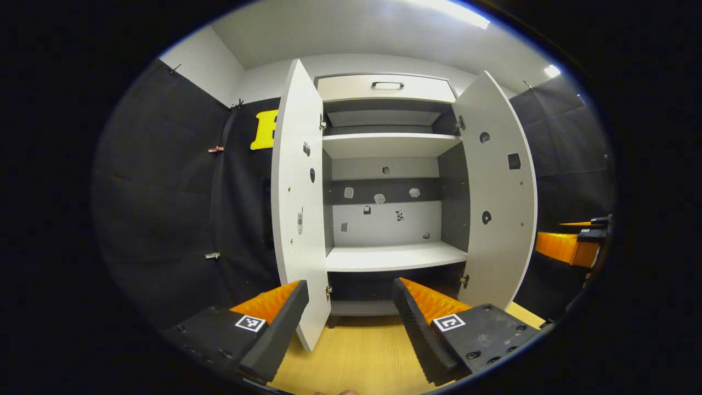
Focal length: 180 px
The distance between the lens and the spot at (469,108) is 37.1 cm.
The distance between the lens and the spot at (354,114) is 64.2 cm.
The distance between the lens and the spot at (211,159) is 78.4 cm.
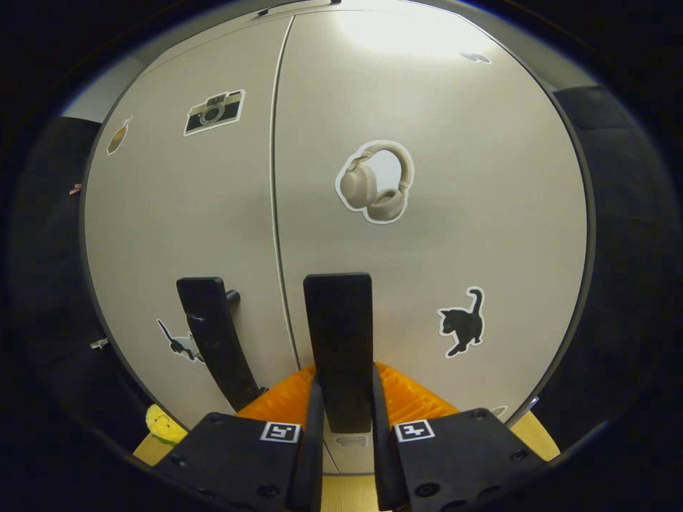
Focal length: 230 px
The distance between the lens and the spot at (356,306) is 9.6 cm.
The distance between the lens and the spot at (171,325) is 14.1 cm.
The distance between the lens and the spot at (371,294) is 9.6 cm.
